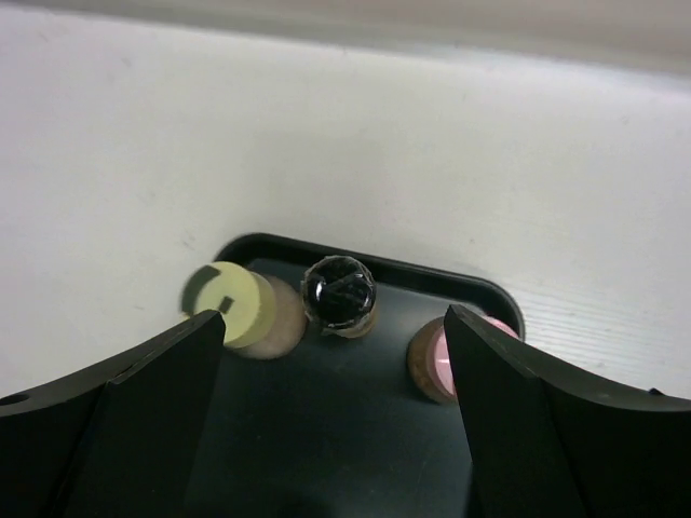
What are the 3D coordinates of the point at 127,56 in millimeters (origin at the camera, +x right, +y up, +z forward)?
(-216, 203, 412)

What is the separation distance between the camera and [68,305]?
0.36 meters

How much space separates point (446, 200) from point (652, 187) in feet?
0.55

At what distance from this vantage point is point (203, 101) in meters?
0.39

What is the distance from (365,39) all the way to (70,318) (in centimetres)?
36.1

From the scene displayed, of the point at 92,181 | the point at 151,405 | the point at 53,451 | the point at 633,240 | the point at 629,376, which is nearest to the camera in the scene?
the point at 53,451

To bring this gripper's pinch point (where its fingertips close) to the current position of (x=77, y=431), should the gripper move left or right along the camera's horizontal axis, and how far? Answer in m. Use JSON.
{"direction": "left", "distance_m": 0.040}

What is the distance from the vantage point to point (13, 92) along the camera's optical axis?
1.361 feet

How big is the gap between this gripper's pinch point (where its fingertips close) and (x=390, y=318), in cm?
19.0

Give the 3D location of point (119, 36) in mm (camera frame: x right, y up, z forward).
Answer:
(-228, 227, 419)

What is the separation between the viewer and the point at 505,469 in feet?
0.30

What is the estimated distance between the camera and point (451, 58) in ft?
1.25

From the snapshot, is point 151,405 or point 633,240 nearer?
point 151,405

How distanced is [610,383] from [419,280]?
243mm

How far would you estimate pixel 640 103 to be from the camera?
35.7cm

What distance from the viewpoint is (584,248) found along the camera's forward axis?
334mm

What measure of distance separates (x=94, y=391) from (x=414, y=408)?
0.890 ft

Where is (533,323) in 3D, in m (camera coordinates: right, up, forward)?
(0.143, -0.046, 0.324)

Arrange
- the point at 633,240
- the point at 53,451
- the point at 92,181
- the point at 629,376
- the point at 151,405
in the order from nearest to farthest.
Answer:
the point at 53,451
the point at 151,405
the point at 629,376
the point at 633,240
the point at 92,181

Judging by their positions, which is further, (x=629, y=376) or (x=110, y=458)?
(x=629, y=376)

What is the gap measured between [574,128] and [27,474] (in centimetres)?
40.7

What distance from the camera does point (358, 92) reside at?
0.38 metres

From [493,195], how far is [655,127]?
14.9cm

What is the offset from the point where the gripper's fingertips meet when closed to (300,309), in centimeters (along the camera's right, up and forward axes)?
(-3.1, -1.6, 17.4)

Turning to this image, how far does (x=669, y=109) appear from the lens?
1.160 ft

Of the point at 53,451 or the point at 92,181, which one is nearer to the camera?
the point at 53,451

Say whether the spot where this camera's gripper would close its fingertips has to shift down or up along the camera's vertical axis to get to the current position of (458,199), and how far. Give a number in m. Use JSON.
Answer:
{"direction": "up", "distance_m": 0.072}
